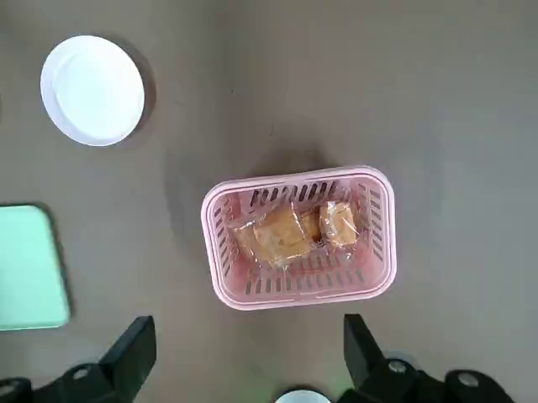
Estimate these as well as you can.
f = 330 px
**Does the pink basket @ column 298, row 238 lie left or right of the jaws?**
right

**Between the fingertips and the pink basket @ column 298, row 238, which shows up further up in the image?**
the pink basket @ column 298, row 238

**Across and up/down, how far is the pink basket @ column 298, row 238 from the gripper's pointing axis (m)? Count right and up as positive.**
[0.050, -0.038]

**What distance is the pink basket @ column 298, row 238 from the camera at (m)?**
0.497

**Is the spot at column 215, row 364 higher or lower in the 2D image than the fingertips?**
lower

